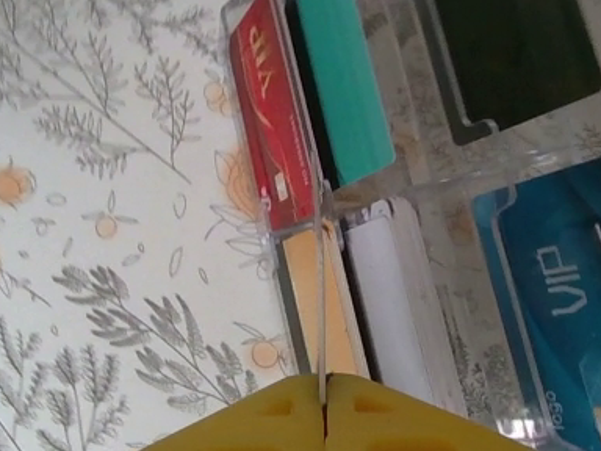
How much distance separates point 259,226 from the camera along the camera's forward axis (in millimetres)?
273

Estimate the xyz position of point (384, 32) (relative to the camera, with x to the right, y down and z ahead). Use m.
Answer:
(0.039, -0.091, 0.279)

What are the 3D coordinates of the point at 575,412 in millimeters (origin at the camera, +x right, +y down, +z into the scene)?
(80, 54, 180)

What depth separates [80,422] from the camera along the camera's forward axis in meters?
0.265

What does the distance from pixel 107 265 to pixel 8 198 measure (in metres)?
0.055

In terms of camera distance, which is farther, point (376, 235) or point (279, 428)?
point (376, 235)

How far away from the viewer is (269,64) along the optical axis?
0.766 feet

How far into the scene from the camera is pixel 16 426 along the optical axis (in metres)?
0.265

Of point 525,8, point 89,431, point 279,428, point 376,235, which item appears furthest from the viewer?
point 89,431

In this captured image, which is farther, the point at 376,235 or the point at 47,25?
the point at 47,25

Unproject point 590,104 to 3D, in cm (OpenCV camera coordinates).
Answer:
(13.6, -5.7, 27.8)

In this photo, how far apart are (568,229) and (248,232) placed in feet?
0.463

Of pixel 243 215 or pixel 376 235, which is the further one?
pixel 243 215

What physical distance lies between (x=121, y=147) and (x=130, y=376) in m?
0.100

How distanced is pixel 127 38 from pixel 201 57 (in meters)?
0.036

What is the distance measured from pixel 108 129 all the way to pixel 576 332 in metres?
0.210

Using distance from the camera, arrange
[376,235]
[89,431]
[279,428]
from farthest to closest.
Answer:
[89,431], [376,235], [279,428]

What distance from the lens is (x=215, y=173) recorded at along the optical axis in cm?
27.6

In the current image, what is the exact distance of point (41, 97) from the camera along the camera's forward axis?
0.280m

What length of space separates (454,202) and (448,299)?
4.3 centimetres

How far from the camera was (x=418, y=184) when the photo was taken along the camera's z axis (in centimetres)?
27.4

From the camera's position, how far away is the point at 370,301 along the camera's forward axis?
215mm

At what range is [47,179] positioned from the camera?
0.906 feet
